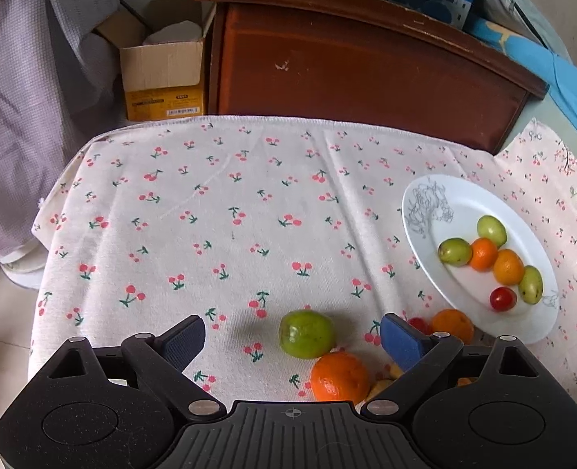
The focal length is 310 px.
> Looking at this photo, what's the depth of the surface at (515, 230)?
0.286 metres.
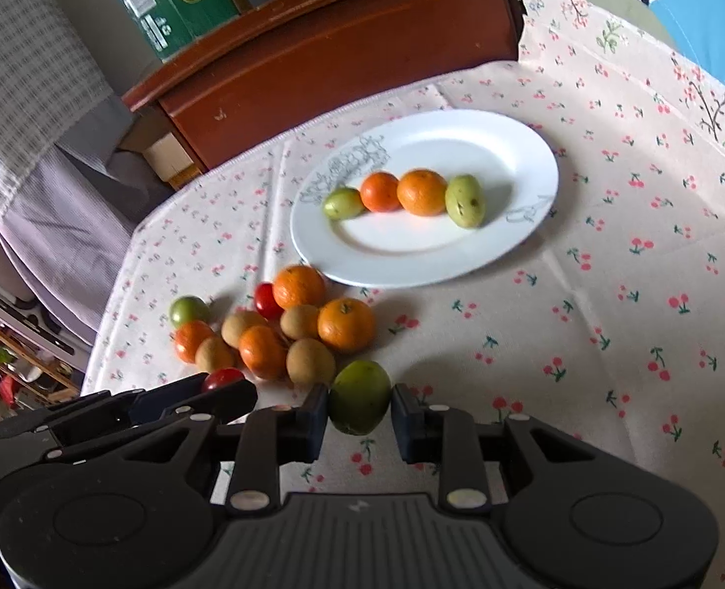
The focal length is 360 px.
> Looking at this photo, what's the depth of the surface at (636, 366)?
0.140 metres.
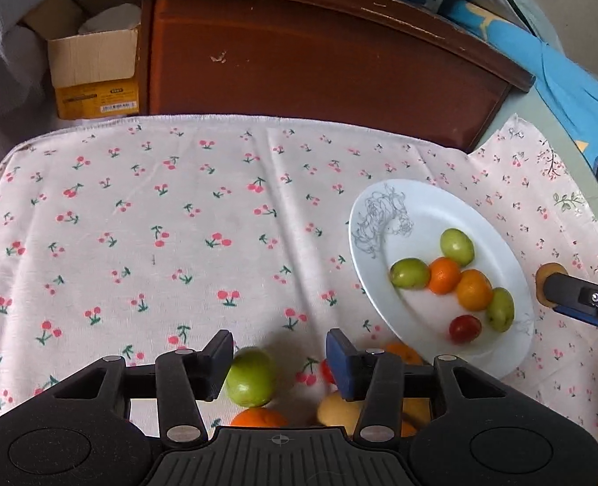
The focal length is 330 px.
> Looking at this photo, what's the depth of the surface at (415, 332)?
0.212 metres.
